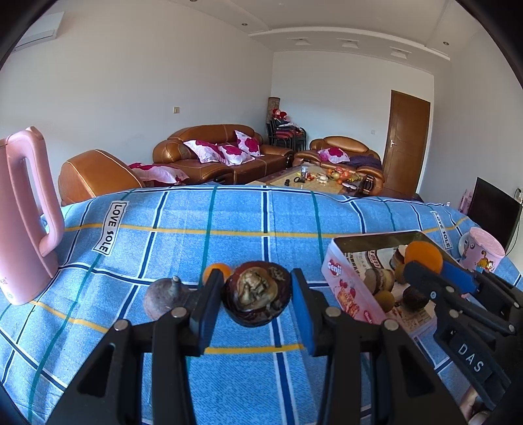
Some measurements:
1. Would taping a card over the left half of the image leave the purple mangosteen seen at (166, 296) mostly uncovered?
No.
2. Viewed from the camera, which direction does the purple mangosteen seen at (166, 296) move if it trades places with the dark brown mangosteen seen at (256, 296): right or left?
Right.
